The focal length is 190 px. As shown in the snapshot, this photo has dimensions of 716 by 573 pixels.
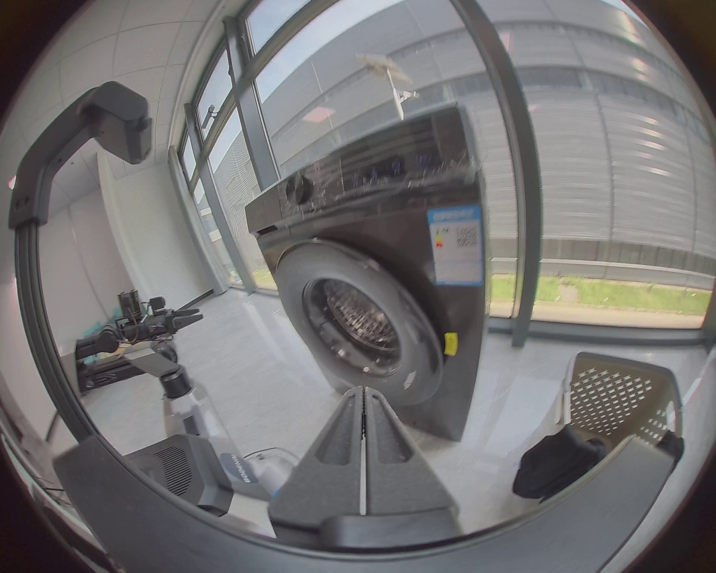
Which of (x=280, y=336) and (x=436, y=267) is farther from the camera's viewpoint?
(x=280, y=336)

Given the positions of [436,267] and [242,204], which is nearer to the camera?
[436,267]

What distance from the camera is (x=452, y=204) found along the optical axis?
8.29 inches

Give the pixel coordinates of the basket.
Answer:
(622,396)

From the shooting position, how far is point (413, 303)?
0.27m

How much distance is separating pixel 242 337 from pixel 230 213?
1.57 metres

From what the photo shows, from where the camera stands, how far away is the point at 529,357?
0.65 meters

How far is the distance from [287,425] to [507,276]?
3.882 ft

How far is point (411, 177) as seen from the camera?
214 mm

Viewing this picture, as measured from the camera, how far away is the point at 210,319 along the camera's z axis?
6.947 feet

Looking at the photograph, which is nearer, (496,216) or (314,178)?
(314,178)

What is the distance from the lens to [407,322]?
300 millimetres

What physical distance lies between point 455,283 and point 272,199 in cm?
41.1

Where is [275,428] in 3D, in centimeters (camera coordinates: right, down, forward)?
(-36.3, 62.6, 69.3)

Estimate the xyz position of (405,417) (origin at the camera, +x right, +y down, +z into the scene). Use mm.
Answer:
(155, 434, 557)

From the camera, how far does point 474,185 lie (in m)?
0.19

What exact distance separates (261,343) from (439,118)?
158.0 centimetres

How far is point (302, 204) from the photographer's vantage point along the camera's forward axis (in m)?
0.34
